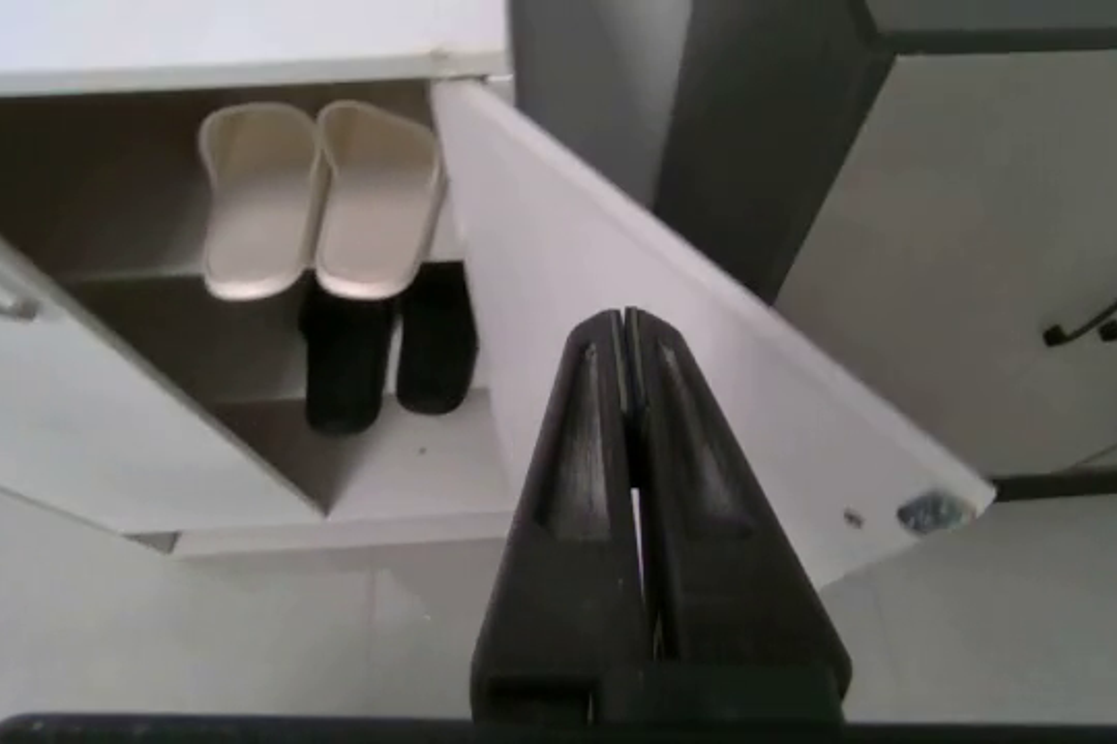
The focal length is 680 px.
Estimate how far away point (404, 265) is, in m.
0.498
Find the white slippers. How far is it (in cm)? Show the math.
Pixel: (375, 207)
Opposite edges: (214, 200), (439, 200)
Size in pixels = 439 - 214 = 225 px
Real size ≈ 17.4 cm
Distance from the camera = focal length × real size / size in pixels = 680 × 17.4 / 225 = 52.6 cm
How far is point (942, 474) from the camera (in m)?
0.213
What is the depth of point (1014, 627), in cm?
101.6
